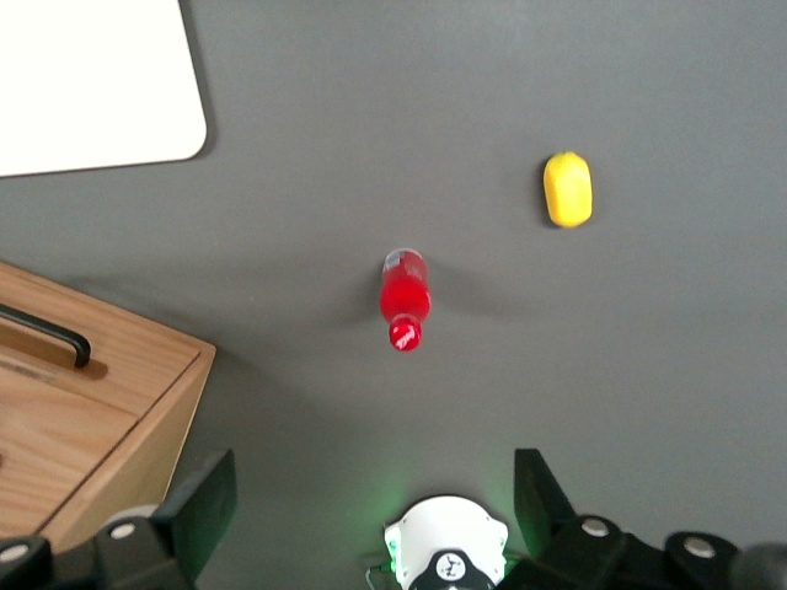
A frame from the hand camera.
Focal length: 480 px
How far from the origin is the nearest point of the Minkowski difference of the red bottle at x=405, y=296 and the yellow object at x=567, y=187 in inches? 5.7
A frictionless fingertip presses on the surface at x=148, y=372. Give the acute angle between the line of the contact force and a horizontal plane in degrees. 1
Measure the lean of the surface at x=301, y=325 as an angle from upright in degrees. 90
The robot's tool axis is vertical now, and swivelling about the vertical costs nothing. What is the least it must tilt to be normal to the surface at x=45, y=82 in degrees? 1
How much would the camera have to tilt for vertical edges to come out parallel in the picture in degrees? 69
